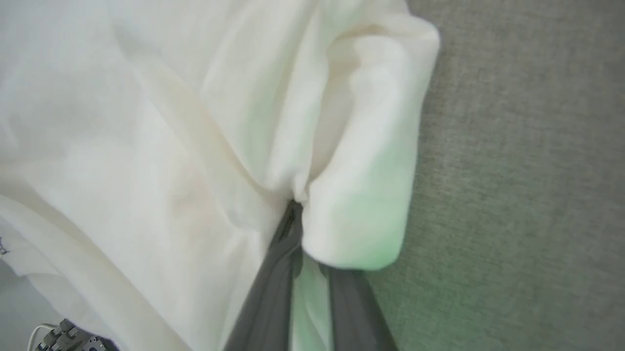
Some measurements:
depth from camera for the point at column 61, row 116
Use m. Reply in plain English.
Measured from the camera, the point at column 61, row 116 is 0.124 metres away.
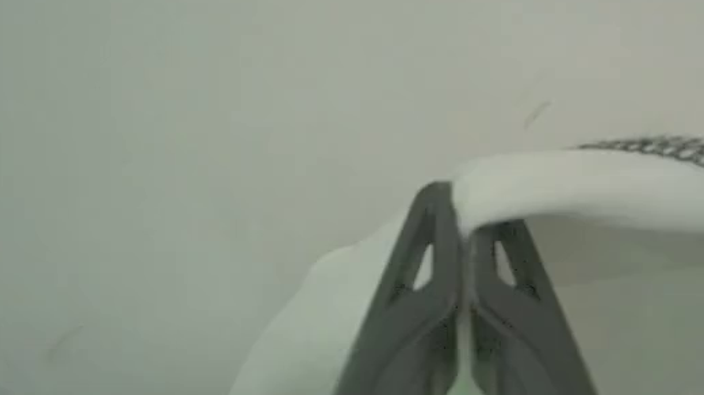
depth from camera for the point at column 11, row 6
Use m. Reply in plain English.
Measured from the camera, the point at column 11, row 6 is 0.239 metres away.
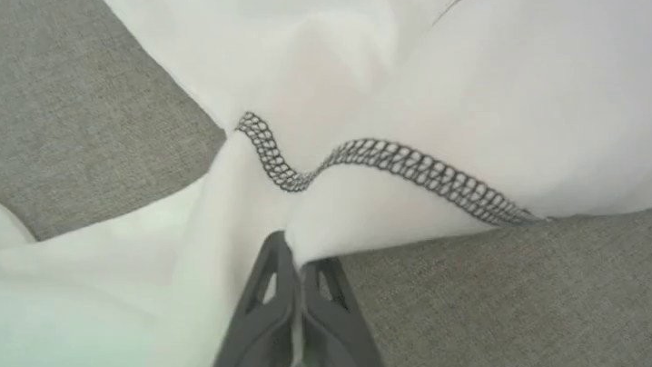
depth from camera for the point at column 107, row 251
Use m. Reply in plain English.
Measured from the camera, the point at column 107, row 251 is 0.141 metres away.
